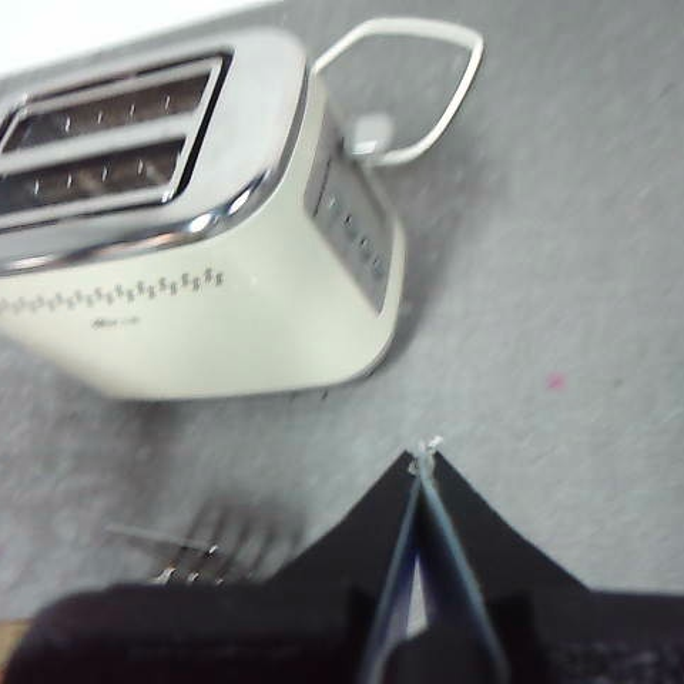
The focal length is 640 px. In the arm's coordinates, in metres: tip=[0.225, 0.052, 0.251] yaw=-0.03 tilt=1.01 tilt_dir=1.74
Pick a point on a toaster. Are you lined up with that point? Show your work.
Toaster: at (184, 235)
Going straight down, the gripper lands at: (573, 656)
Offset right in the picture ≈ -0.135 m
Offset up in the picture ≈ 0.152 m
Picture right, in the arm's axes = (cos(yaw), sin(yaw)) = (cos(-0.03), sin(-0.03)) = (1.000, -0.030)
Picture up, in the arm's axes = (-sin(yaw), cos(yaw)) = (0.030, 1.000)
Move = offset right × picture right + offset up × picture up = -0.135 × (1.000, -0.030) + 0.152 × (0.030, 1.000) = (-0.130, 0.156) m
Goal = tip + move = (0.225, 0.052) + (-0.130, 0.156) = (0.095, 0.208) m
Distance to move = √((-0.130)² + 0.156²) = 0.203 m
Lined up (within 0.02 m)? 0.203 ≥ 0.02, so no
